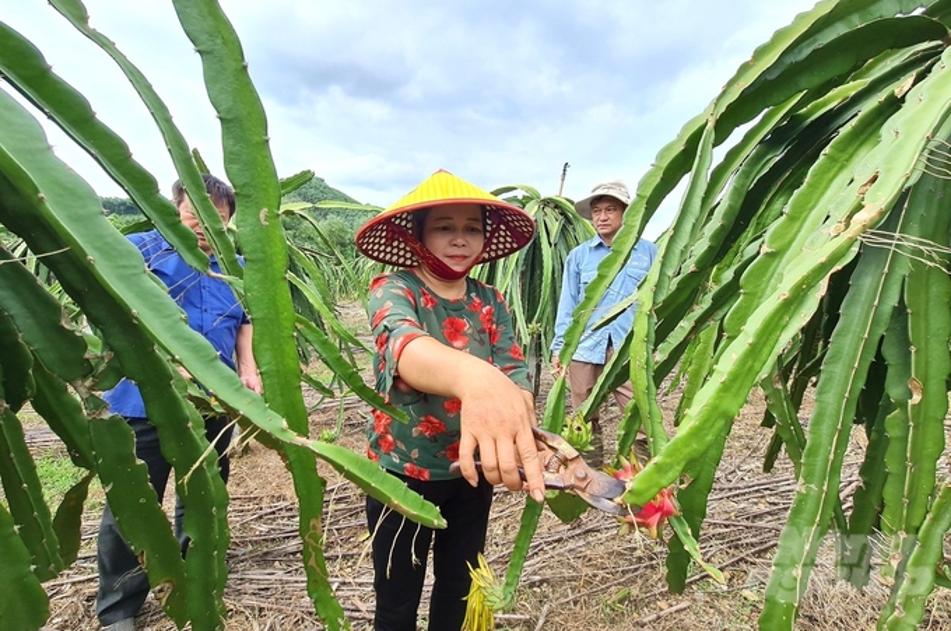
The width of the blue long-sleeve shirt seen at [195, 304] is 0.54 meters.
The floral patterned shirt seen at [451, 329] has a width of 0.47 meters.
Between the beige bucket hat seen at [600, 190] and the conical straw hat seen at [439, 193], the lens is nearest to the conical straw hat.
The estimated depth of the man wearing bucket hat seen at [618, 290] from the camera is 3.01 meters.
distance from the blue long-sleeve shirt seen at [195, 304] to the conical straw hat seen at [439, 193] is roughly 1.04 meters
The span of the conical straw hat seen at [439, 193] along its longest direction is 0.41 meters.
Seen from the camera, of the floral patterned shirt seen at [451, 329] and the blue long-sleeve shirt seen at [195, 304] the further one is the blue long-sleeve shirt.
